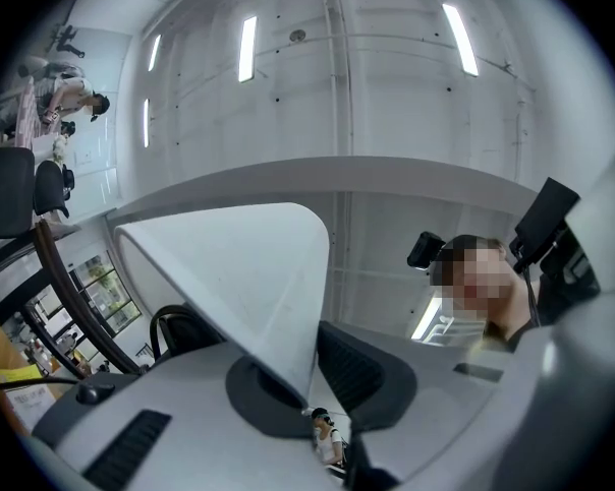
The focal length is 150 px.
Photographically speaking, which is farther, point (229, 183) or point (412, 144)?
point (412, 144)

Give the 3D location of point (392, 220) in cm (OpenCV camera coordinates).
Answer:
(120.0, -36.5, 200.6)

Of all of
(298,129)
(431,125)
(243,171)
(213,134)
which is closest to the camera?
(243,171)

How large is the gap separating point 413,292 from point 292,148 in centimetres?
310.8

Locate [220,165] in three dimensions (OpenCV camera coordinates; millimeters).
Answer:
(-1791, -1666, 2738)

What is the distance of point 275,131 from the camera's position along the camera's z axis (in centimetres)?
218.3

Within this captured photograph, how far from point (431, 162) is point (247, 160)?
279.0 cm

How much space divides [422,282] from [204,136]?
513.0 centimetres

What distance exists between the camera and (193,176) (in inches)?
119.39

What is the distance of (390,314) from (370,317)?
407mm

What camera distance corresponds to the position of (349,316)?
292.0 centimetres

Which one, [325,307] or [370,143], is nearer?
[370,143]

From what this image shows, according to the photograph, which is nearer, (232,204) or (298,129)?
(298,129)

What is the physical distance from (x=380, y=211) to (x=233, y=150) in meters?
2.837

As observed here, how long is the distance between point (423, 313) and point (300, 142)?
10.504 ft

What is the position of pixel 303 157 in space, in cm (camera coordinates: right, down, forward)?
(-5.6, -136.6, 219.0)

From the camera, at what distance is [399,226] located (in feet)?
6.566

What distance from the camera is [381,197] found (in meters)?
1.955

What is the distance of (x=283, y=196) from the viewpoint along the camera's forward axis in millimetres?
2475

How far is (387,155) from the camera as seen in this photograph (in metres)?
1.709

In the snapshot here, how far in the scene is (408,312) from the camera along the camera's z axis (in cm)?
246.0

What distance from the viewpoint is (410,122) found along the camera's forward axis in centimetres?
143.8

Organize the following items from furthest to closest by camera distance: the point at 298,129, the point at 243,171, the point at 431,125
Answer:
the point at 298,129 > the point at 431,125 > the point at 243,171
